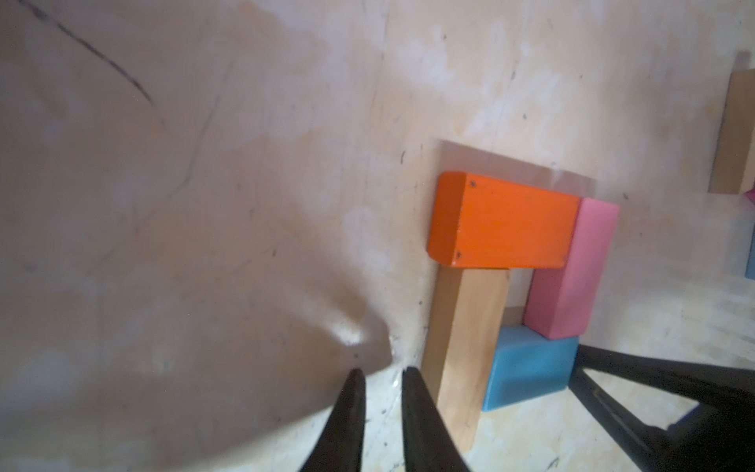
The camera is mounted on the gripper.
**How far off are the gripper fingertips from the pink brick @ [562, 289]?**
Roughly 3.4 inches.

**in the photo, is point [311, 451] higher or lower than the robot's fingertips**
Lower.

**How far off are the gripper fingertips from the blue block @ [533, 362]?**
Roughly 2.8 inches.

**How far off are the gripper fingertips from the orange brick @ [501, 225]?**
Roughly 2.7 inches.

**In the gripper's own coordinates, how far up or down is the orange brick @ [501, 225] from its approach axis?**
Up: 1.9 inches.

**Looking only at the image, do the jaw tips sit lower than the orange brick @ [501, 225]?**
Yes.

